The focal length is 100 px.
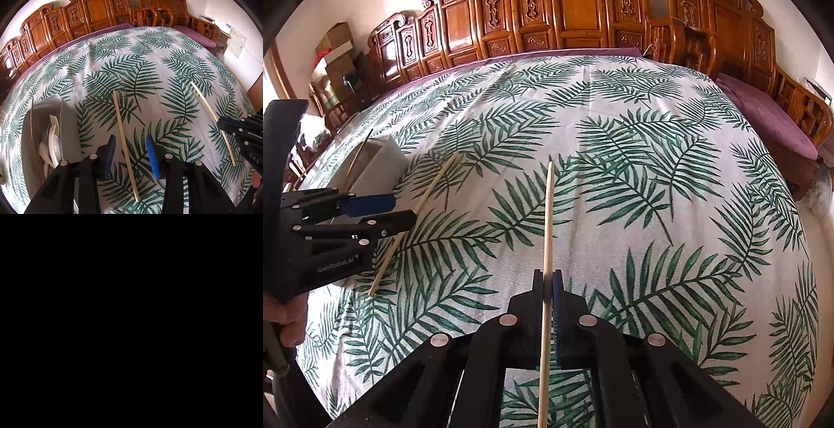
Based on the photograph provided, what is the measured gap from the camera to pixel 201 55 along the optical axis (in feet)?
0.89

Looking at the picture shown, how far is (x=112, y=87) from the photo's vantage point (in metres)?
0.20

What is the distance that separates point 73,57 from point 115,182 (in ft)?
1.32

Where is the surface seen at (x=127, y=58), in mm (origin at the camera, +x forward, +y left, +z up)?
(250, 10, 147)

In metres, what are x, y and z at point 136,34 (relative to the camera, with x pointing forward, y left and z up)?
(0.344, -0.022, 0.334)

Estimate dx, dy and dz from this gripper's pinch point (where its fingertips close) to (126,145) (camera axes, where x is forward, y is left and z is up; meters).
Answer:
(0.016, 0.006, -0.016)

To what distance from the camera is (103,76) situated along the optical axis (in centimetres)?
21.5

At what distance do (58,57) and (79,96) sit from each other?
1.080 ft

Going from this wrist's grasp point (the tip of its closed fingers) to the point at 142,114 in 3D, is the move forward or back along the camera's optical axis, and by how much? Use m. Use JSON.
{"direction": "forward", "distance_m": 0.039}

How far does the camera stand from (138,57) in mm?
249

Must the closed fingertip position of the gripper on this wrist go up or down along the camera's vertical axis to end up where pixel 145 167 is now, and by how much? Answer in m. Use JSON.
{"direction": "down", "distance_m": 0.046}

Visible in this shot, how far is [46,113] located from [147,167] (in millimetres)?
209

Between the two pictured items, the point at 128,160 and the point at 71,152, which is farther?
the point at 128,160

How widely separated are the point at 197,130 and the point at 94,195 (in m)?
0.18

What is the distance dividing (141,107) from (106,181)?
13.5cm

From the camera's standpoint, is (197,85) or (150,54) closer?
(197,85)

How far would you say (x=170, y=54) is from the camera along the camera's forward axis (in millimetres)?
258

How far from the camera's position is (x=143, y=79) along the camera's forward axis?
208 millimetres

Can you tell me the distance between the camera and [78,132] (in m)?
0.16

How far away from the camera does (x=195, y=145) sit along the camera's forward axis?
137 mm

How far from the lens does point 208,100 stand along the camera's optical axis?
0.18 metres

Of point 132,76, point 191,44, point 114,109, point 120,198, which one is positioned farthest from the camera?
point 191,44

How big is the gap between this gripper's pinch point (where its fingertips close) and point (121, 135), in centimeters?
2.8

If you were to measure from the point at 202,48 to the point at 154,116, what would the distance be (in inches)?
17.03

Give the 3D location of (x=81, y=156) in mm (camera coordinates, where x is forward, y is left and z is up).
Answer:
(134, 79, -69)

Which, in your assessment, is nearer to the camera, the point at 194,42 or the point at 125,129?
the point at 125,129

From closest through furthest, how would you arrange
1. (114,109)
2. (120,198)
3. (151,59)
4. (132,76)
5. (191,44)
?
(120,198) → (114,109) → (132,76) → (151,59) → (191,44)
